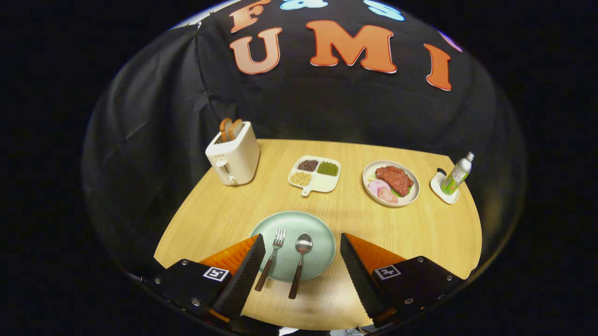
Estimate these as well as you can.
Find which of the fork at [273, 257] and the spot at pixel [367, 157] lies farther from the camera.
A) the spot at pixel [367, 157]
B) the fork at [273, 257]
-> A)
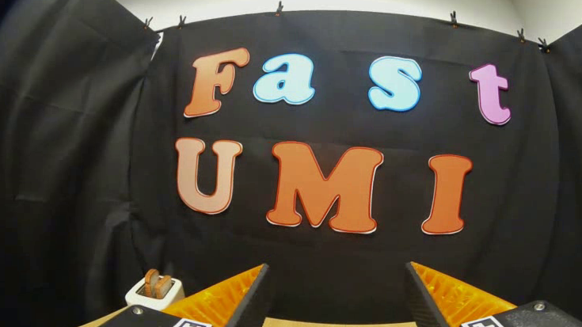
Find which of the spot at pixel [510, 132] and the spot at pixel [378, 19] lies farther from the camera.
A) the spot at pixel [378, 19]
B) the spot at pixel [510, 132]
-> A)
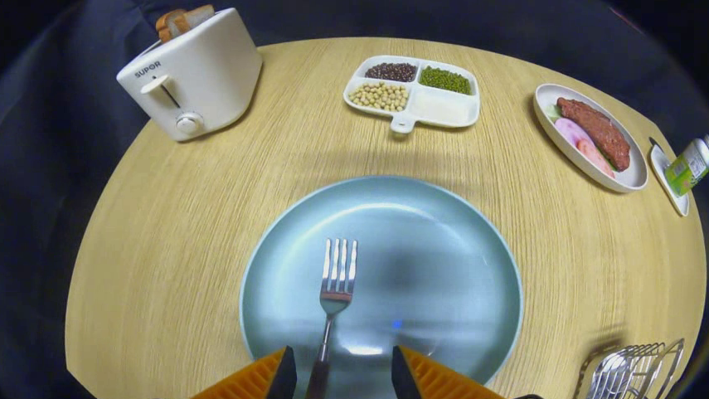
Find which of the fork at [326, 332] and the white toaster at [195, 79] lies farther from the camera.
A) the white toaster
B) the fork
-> A)
